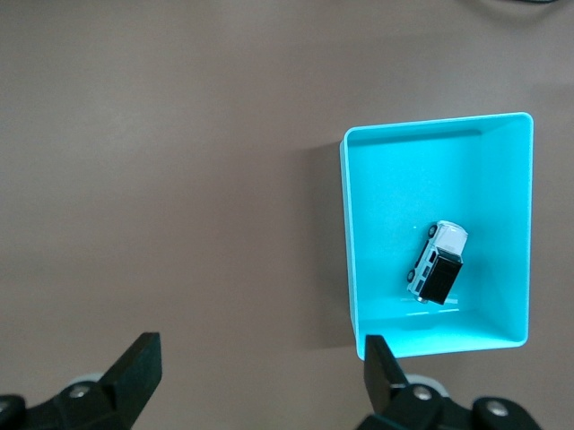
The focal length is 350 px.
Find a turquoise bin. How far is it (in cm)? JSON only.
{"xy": [461, 170], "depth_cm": 54.5}
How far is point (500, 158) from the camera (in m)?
0.499
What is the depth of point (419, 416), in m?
0.095
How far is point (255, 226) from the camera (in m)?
0.552
